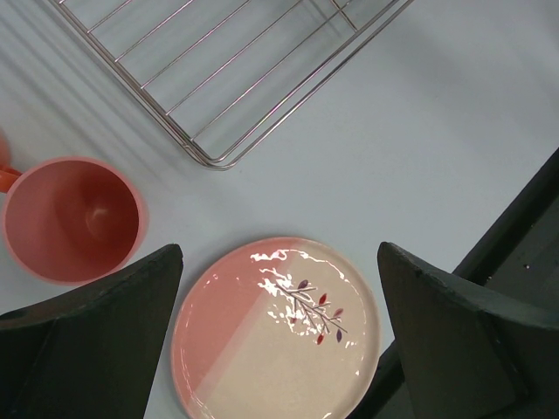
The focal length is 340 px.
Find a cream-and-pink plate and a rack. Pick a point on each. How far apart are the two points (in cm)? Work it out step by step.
Cream-and-pink plate: pixel (276, 340), depth ≈ 33.2 cm
Rack: pixel (204, 65), depth ≈ 32.0 cm
Difference in the image plane ≈ 27.2 cm
Depth difference = 33.2 - 32.0 = 1.2 cm
Distance = √(difference in the image plane² + depth difference²) = √(27.2² + 1.2²) = 27.2 cm
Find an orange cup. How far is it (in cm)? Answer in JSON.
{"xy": [74, 216], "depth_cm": 27.6}
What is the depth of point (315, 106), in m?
0.35
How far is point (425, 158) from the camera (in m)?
0.38
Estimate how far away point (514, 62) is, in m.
0.41
